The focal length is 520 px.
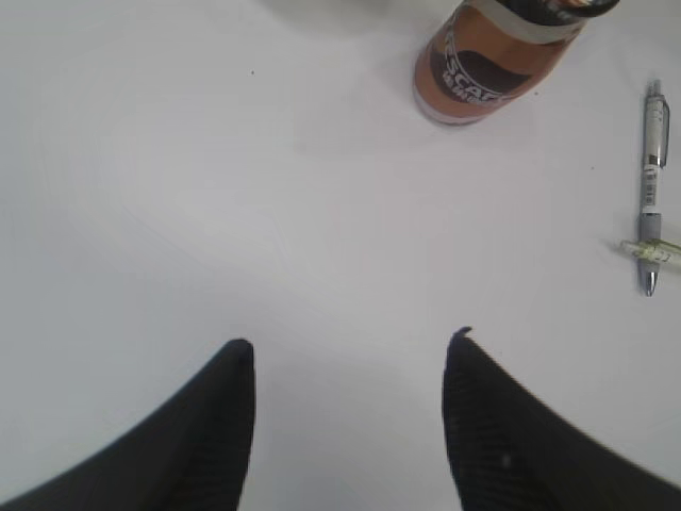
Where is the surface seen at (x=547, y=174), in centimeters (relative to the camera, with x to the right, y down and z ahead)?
(13.6, -4.2, 34.5)

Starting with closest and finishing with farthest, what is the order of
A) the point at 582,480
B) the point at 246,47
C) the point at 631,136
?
the point at 582,480, the point at 246,47, the point at 631,136

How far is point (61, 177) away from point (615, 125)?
348 mm

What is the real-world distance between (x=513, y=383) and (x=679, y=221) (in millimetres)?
328

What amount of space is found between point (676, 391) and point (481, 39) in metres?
0.27

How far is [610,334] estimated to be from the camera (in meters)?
0.35

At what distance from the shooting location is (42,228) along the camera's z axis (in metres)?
0.28

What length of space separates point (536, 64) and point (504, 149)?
99 millimetres

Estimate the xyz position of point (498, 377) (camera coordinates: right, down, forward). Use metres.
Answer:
(0.030, 0.026, 0.099)

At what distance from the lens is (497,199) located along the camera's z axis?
338mm

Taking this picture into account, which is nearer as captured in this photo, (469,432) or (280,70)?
(469,432)

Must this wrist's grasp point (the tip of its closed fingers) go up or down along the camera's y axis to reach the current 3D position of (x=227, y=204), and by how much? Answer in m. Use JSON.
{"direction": "up", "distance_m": 0.051}

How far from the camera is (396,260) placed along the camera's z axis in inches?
12.68

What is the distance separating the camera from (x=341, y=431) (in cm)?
30.9

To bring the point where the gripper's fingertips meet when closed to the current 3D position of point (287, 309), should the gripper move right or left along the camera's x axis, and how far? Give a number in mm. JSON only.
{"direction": "left", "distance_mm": 33}

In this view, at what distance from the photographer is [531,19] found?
225mm

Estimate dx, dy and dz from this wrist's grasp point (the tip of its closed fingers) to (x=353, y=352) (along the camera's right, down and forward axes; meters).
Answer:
(0.006, 0.037, 0.193)

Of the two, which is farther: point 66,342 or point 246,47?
point 246,47

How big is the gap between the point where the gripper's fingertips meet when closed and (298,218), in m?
0.20

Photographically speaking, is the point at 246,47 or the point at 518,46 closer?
the point at 518,46

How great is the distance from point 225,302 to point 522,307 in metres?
0.19

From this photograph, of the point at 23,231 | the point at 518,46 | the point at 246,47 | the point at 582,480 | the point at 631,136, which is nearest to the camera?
the point at 582,480

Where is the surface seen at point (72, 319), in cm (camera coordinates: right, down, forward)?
(-14.5, 4.4, 28.5)

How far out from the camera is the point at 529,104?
0.34 m

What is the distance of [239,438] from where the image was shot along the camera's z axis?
0.341ft

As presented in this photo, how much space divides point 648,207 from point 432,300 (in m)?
0.16

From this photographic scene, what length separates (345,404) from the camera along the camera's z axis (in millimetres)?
310
